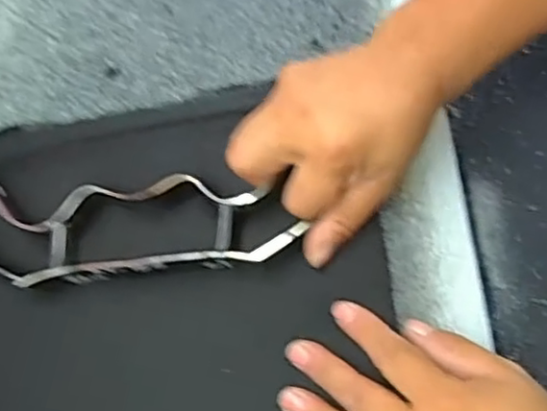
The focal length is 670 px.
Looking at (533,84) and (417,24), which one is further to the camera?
(533,84)

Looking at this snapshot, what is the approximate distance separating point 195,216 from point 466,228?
16.3 cm

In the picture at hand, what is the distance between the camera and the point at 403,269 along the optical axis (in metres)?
0.39

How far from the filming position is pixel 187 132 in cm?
42.8

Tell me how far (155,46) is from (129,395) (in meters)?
0.26

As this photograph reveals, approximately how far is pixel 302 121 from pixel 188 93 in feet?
0.43

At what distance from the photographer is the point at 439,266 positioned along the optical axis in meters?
0.39

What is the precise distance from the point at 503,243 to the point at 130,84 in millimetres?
267

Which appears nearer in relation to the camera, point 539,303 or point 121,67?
point 539,303

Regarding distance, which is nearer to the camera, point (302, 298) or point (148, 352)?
point (302, 298)

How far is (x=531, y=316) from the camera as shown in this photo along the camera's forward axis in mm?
403

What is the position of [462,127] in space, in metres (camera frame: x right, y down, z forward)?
(0.126, -0.052, 0.450)

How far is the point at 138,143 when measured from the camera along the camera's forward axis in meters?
0.43

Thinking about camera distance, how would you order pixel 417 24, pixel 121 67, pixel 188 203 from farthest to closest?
1. pixel 121 67
2. pixel 188 203
3. pixel 417 24

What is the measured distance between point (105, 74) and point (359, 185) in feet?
0.69

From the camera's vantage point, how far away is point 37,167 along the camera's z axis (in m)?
0.44

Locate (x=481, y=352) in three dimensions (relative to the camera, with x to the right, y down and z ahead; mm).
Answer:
(109, 77, 351)

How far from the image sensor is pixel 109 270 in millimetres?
397

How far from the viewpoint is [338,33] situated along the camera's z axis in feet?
1.48

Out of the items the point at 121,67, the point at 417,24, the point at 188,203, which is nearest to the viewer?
the point at 417,24

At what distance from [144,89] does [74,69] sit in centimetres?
5.6

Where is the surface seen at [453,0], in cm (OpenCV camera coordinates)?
(9.7, -11.1, 36.9)

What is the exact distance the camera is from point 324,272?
0.39 metres
